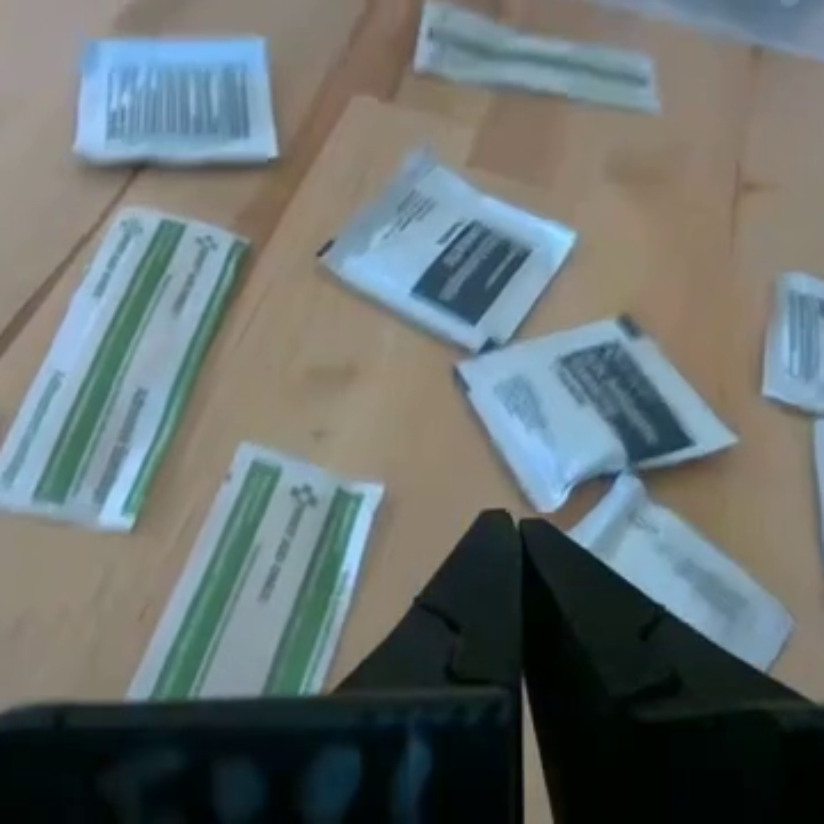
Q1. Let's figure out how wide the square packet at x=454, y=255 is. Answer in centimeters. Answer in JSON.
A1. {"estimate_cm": 5.6}

